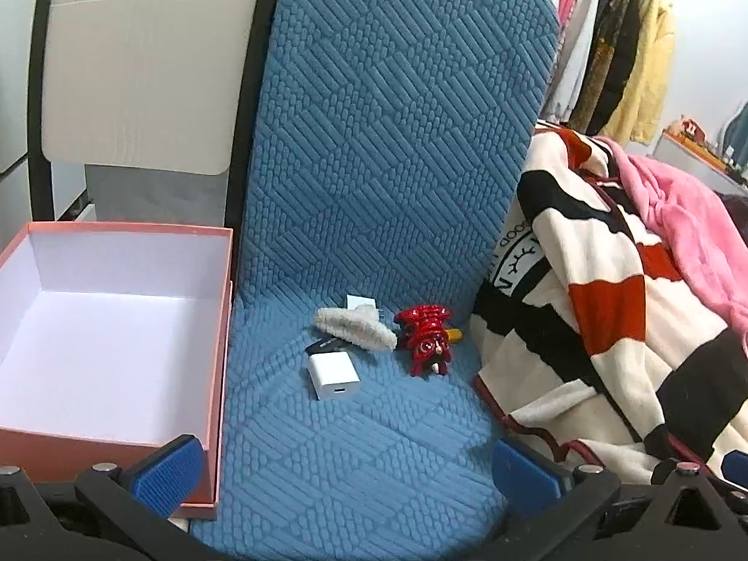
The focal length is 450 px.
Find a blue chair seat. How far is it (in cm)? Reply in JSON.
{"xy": [350, 451], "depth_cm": 47.9}
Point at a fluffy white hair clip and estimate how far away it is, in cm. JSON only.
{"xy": [354, 329], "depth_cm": 58.5}
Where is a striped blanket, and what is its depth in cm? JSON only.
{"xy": [618, 332], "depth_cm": 41.7}
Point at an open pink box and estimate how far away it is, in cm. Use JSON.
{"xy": [70, 344], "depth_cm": 49.9}
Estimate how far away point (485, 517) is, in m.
0.442
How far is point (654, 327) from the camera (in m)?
0.422
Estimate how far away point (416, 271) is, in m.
0.632
